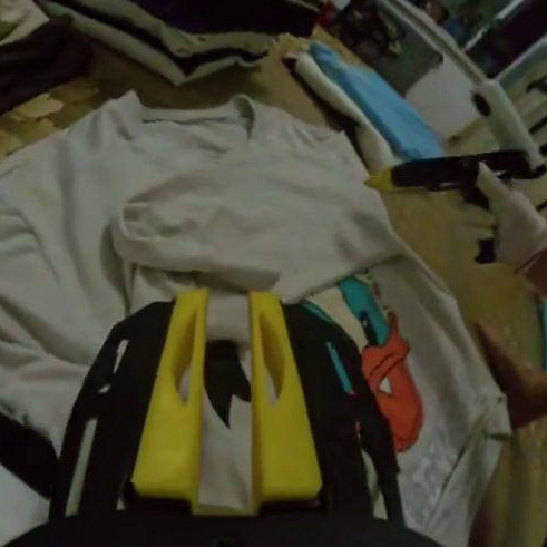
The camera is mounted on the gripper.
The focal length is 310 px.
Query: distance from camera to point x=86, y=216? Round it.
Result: 25cm
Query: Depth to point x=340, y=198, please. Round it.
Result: 45cm
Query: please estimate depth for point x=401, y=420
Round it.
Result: 35cm
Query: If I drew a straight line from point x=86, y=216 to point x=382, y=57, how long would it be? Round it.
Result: 337cm
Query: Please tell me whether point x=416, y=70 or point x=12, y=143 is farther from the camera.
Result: point x=416, y=70
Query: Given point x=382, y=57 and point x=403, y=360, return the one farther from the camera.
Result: point x=382, y=57
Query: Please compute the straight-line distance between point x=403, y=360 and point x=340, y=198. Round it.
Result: 24cm
